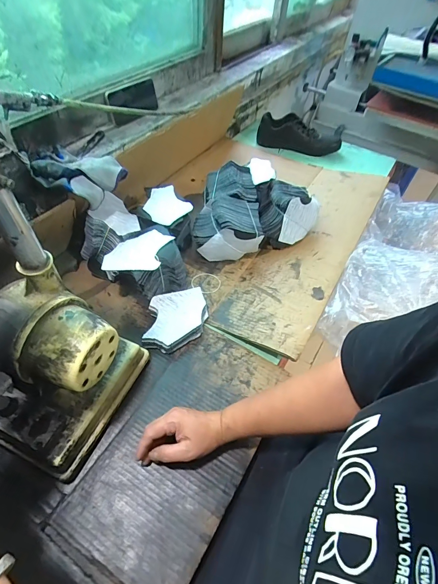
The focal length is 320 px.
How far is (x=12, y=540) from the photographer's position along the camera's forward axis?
1.347 ft

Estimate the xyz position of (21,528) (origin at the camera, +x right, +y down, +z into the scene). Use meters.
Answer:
(-0.258, 0.310, 0.419)

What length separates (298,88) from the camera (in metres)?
1.519

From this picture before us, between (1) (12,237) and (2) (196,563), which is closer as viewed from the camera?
(1) (12,237)

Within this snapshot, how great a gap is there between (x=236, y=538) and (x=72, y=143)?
837mm

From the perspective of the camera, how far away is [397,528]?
0.211 m

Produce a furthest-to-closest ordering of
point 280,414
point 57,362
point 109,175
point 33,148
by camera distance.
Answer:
point 33,148, point 109,175, point 280,414, point 57,362

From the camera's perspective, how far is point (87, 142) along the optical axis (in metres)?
0.747

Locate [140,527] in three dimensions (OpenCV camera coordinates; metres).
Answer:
(-0.106, 0.319, 0.434)

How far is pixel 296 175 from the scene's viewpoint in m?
1.061

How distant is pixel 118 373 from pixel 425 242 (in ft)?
2.696

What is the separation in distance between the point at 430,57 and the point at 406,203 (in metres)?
0.570

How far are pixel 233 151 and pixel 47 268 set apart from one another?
0.870 meters

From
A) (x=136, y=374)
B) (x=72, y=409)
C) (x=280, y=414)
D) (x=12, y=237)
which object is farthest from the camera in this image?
(x=136, y=374)

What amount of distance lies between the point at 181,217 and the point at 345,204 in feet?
1.453

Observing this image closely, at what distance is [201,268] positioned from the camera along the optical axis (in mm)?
727

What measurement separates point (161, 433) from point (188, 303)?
25.3cm

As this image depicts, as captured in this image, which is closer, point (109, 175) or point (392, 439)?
point (392, 439)

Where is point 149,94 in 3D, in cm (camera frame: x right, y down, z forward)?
(-18.6, -52.8, 85.4)

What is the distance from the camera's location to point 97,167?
60.4 centimetres

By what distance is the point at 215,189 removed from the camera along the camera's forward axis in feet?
2.470

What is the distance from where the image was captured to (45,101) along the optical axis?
22.48 inches

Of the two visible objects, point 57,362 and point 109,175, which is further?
point 109,175
